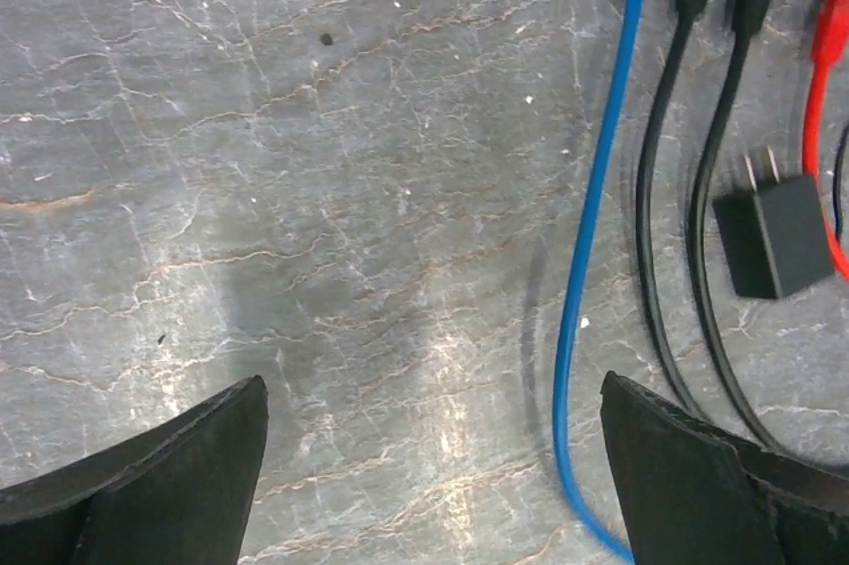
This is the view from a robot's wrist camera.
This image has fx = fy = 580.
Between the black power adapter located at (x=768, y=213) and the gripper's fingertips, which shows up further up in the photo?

The black power adapter located at (x=768, y=213).

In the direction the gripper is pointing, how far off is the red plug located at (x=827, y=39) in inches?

Approx. 7 inches.

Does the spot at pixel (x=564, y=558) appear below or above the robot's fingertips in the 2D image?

Below.

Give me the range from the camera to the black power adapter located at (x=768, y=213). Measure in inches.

Approx. 10 inches.

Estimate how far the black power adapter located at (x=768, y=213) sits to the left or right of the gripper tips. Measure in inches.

6 inches to the right.

